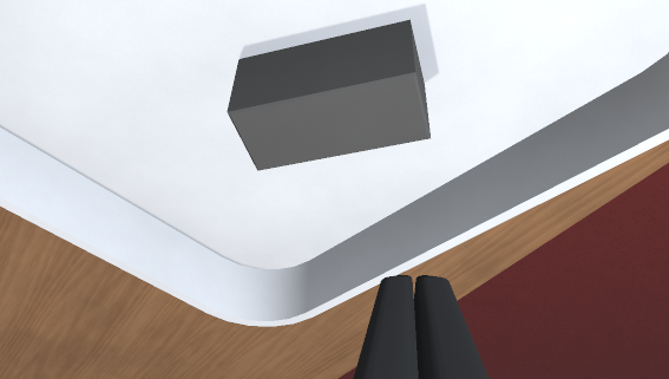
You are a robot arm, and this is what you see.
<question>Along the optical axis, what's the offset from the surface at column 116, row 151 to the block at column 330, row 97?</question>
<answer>Around -0.070 m</answer>
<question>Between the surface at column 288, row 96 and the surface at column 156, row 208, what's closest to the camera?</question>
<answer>The surface at column 288, row 96</answer>
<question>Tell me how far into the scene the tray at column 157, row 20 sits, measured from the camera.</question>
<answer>Around 0.239 m</answer>
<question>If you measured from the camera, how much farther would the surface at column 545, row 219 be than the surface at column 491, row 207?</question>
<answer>Around 0.051 m</answer>
